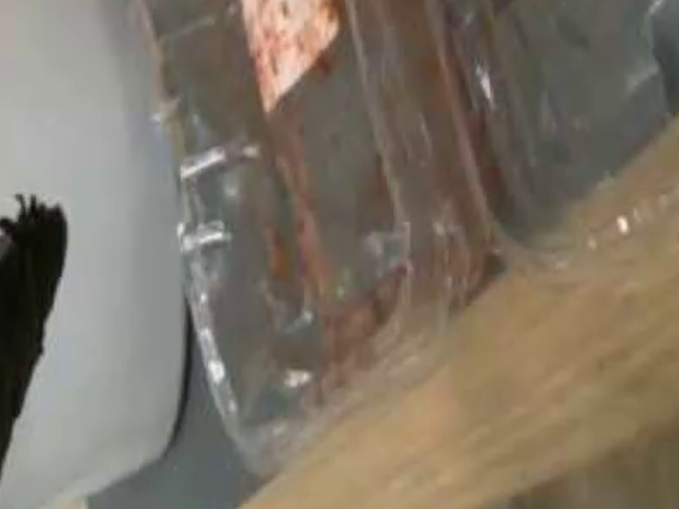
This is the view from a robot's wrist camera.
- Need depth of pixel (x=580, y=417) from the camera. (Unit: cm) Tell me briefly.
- Close to 15.8 centimetres.
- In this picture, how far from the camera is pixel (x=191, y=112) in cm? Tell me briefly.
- 21.5 centimetres, roughly.
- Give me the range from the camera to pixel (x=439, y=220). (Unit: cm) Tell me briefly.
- Maybe 16.2 centimetres.
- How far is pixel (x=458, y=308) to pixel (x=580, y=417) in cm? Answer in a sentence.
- I get 3.5 centimetres.
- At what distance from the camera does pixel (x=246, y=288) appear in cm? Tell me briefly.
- Estimated at 20.8 centimetres.
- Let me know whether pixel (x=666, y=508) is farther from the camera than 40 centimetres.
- Yep
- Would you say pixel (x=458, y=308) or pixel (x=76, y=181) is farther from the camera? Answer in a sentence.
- Pixel (x=76, y=181) is more distant.
